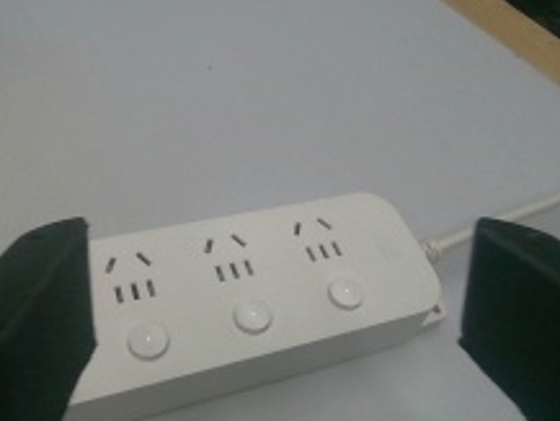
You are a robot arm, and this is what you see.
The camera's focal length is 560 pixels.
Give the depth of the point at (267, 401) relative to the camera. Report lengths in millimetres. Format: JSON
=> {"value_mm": 236}
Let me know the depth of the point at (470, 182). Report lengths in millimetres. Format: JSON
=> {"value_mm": 352}
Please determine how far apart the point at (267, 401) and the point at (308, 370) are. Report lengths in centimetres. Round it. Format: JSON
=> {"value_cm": 2}
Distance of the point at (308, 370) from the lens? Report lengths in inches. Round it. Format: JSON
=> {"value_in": 10}
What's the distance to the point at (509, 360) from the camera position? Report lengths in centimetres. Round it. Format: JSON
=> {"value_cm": 9}
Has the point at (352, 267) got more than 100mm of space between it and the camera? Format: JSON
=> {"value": true}
